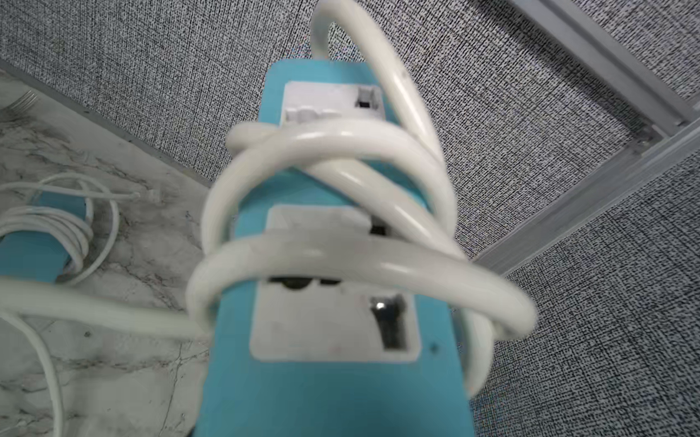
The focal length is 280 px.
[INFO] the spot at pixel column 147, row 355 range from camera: 318 mm
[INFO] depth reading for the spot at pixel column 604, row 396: 342 mm
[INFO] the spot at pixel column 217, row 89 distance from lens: 423 mm
